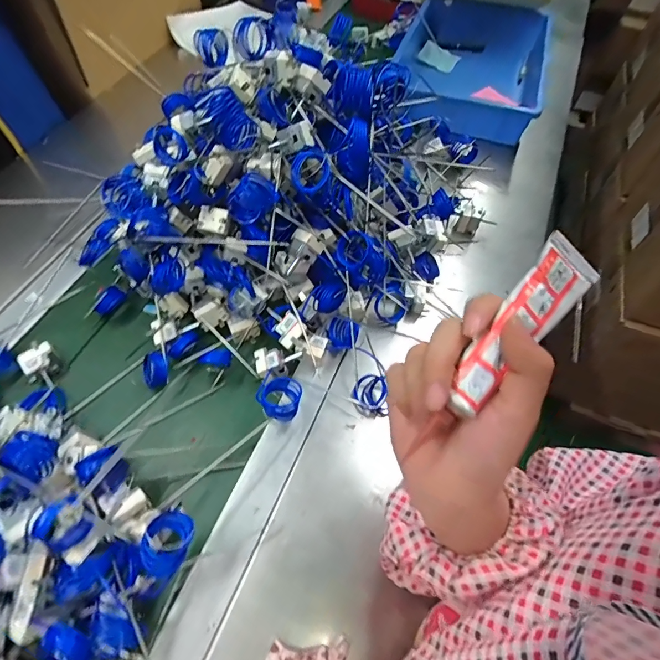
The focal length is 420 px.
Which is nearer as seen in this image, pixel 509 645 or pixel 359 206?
pixel 509 645

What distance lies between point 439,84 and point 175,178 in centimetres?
70.5

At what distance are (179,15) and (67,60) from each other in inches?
10.74

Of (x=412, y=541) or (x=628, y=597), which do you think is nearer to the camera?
(x=628, y=597)

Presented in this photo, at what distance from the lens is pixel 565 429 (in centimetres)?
124.2

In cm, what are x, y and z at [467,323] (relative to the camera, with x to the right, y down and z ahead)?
(7.1, -0.4, 21.6)

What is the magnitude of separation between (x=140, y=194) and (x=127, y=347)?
20.6cm

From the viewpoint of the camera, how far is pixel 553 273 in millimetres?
226

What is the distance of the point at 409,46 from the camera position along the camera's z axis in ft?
2.880

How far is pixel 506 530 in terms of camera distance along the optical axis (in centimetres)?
26.4

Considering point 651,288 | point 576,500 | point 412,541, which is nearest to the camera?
point 412,541

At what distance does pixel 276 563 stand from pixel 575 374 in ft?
3.171

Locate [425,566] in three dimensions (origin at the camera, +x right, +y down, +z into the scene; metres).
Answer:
(0.061, 0.152, 0.269)

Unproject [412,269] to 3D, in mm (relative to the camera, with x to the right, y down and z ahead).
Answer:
(114, -83, 577)

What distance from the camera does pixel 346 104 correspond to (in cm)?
50.4

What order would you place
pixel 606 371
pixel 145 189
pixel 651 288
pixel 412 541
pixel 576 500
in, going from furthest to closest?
1. pixel 606 371
2. pixel 651 288
3. pixel 145 189
4. pixel 576 500
5. pixel 412 541

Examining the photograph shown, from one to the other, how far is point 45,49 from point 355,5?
26.96 inches

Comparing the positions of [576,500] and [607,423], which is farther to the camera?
[607,423]

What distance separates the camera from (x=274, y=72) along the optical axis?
0.470 m

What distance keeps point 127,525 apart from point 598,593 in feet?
1.275

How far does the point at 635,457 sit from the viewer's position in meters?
0.339

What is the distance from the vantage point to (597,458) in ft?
1.119

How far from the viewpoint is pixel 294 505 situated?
0.445 m
